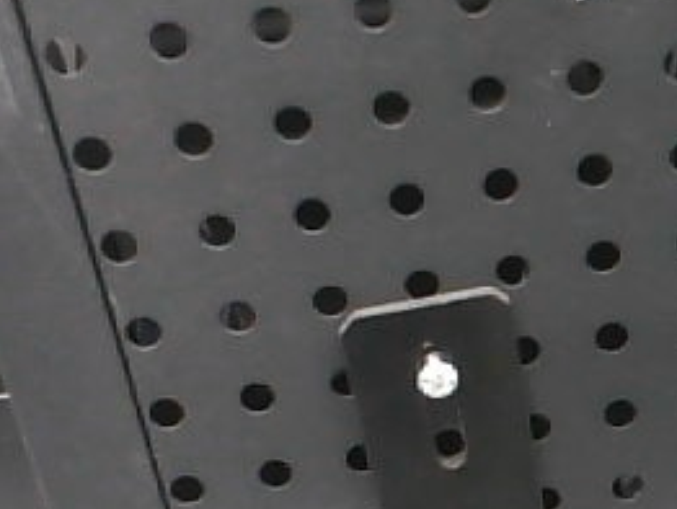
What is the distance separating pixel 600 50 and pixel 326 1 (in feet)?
0.141

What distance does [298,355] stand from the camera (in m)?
0.220

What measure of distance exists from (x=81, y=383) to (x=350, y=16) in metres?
0.078

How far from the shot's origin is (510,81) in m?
0.200

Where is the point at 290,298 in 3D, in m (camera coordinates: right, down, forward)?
(-0.008, 0.007, 0.216)

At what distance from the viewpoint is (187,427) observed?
0.742ft

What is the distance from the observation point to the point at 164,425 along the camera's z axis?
227 millimetres

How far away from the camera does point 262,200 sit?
0.209m

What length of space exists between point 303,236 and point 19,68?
5.0 cm

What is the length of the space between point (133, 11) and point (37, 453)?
8.0cm

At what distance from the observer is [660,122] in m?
0.202

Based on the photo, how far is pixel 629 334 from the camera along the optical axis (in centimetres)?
21.7

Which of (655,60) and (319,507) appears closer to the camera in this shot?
(655,60)

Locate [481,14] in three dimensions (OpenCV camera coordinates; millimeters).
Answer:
(22, -37, 196)

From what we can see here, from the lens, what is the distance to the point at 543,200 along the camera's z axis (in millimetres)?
208

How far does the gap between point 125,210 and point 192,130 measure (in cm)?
1.7

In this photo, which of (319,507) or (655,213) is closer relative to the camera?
(655,213)

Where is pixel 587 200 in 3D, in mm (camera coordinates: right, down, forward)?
(41, -9, 207)

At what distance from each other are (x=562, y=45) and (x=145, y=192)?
0.070m

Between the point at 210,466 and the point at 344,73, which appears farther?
the point at 210,466

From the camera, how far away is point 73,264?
0.214 meters
